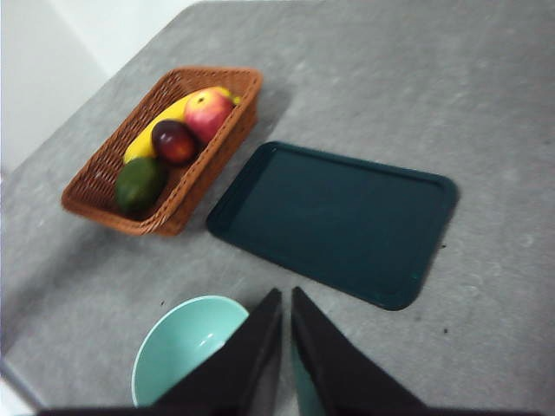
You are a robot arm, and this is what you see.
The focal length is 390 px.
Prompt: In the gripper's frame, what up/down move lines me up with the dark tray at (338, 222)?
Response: 10.3 cm down

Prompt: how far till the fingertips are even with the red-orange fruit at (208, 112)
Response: 43.1 cm

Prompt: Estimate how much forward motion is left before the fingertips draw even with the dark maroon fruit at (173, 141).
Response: 41.8 cm

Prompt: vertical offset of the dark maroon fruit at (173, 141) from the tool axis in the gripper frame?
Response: 3.7 cm down

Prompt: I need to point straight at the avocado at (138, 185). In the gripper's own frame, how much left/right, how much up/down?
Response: 18.9 cm left, 8.5 cm down

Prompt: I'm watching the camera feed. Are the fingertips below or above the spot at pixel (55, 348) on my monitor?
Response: above

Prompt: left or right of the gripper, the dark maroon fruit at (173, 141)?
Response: left

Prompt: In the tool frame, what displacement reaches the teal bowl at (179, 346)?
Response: 10.4 cm left, 19.5 cm down, 20.6 cm forward

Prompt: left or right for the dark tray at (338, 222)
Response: right

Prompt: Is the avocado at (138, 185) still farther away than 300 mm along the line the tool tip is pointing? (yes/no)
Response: yes

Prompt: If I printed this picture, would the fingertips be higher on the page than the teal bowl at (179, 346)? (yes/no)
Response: yes

